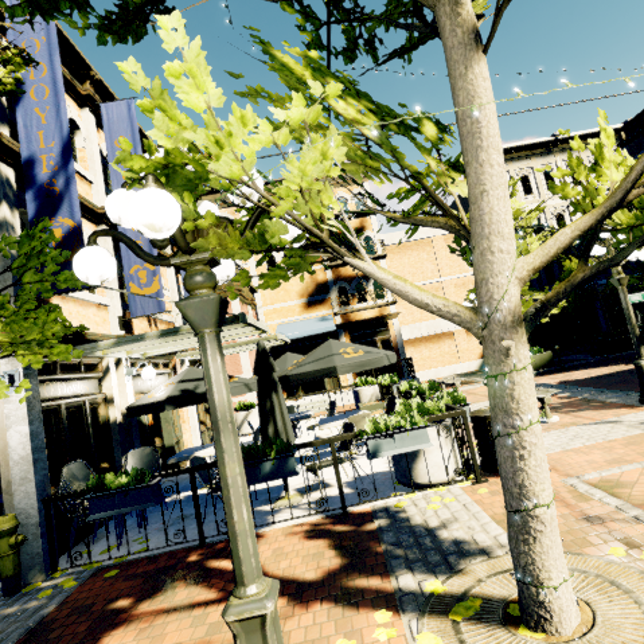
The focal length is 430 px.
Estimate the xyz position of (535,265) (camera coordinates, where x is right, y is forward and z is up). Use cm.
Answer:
(142, 276, 38)

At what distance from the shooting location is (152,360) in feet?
38.3

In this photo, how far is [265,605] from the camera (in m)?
2.45

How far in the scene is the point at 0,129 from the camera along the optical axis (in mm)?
6803

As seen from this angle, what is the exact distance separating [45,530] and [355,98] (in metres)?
6.81

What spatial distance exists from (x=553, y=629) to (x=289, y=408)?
11442 mm

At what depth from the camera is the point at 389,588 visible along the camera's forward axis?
396cm

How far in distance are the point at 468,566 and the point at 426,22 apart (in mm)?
4841

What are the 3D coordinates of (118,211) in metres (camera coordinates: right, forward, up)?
(-1.25, 2.72, 0.69)

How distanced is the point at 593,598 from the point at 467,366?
22566 mm

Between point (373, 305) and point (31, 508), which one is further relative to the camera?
point (373, 305)

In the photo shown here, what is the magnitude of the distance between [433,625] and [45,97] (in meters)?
8.59

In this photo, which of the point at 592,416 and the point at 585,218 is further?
the point at 592,416

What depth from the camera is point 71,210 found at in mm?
6714

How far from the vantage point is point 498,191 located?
2.77 meters

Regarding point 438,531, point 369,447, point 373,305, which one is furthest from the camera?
point 373,305

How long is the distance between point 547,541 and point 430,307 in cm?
174

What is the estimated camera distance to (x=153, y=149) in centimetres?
222

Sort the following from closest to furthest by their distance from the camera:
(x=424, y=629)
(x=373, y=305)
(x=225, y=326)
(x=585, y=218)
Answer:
1. (x=585, y=218)
2. (x=424, y=629)
3. (x=225, y=326)
4. (x=373, y=305)

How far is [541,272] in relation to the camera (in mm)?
26725

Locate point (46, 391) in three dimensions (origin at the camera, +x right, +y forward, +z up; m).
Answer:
(-4.50, 7.34, -1.13)

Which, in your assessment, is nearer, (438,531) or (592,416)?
(438,531)

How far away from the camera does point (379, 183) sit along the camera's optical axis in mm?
2909
